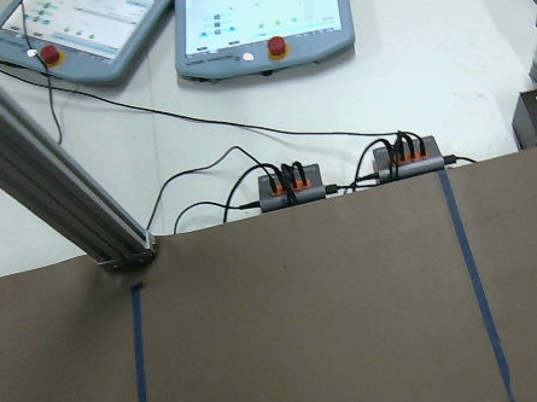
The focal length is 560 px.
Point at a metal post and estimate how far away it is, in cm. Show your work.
Location: (41, 170)
Endpoints: (12, 197), (61, 147)
Apparent size = sqrt((61 - 12)^2 + (197 - 147)^2) = 70 px
Physical size: about 6.8 cm
Depth = focal length * physical size / apparent size = 560 * 6.8 / 70 = 54.4 cm
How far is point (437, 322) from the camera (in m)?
0.624
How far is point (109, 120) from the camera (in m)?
0.916
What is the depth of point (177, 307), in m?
0.665
